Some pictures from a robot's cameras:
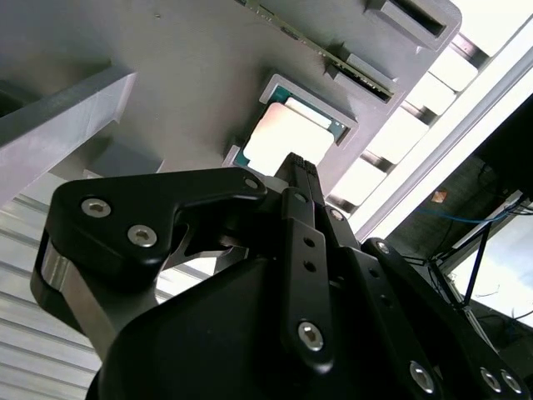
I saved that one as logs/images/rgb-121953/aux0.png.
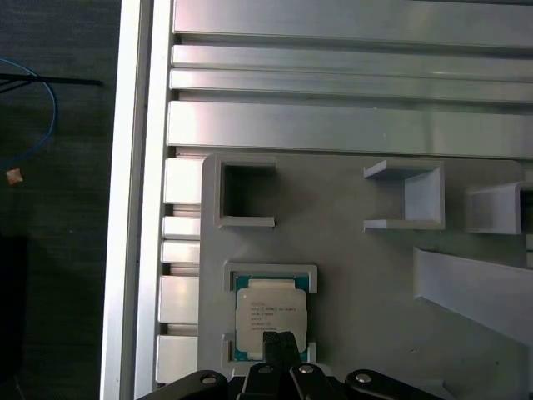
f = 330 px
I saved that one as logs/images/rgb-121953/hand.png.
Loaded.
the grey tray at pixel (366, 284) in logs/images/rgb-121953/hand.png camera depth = 22 cm
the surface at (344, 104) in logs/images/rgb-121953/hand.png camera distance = 23 cm
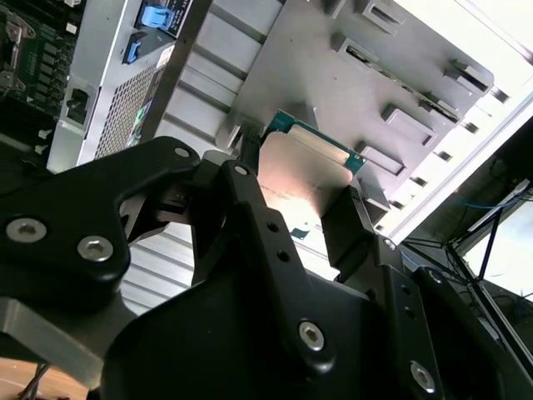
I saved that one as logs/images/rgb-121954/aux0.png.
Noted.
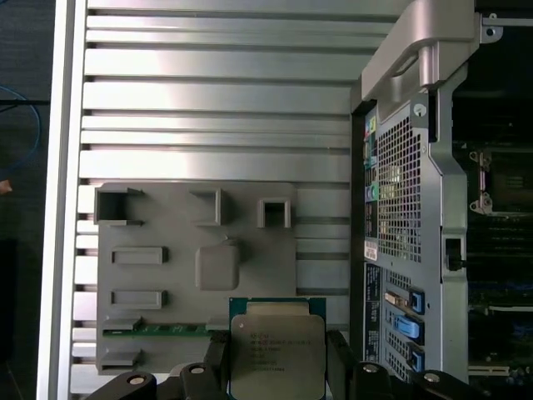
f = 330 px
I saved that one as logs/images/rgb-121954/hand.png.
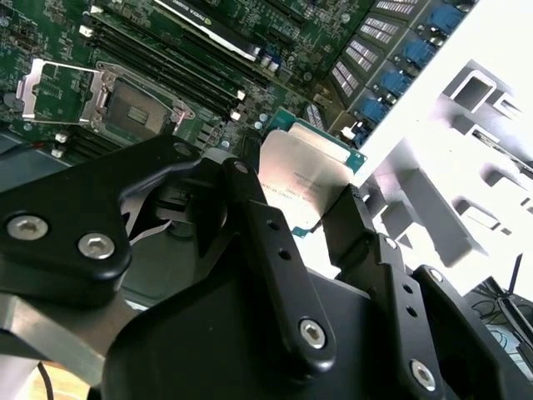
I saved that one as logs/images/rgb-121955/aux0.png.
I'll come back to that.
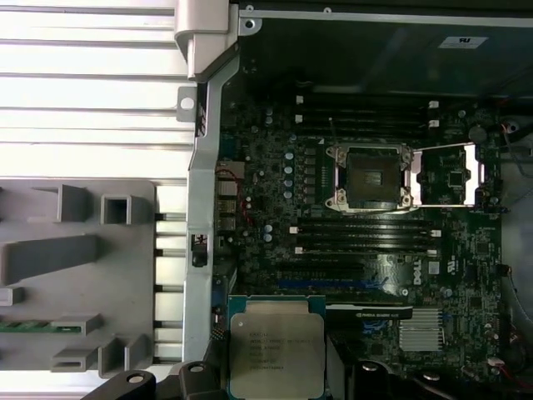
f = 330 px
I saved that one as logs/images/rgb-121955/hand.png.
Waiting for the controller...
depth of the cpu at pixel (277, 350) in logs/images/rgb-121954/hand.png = 14 cm
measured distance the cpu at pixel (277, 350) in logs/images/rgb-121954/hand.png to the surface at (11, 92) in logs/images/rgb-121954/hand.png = 152 cm
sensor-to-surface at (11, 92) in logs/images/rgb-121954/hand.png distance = 122 cm
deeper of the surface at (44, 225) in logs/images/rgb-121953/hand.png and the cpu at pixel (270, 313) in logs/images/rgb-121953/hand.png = the surface at (44, 225) in logs/images/rgb-121953/hand.png
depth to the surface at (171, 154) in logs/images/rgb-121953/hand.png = 23 cm
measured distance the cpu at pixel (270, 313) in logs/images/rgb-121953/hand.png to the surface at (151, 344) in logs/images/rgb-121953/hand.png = 9 cm
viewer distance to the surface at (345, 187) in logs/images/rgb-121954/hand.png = 37 cm
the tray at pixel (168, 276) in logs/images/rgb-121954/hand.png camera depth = 36 cm
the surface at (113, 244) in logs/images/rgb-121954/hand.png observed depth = 36 cm
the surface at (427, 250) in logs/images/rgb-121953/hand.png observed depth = 21 cm
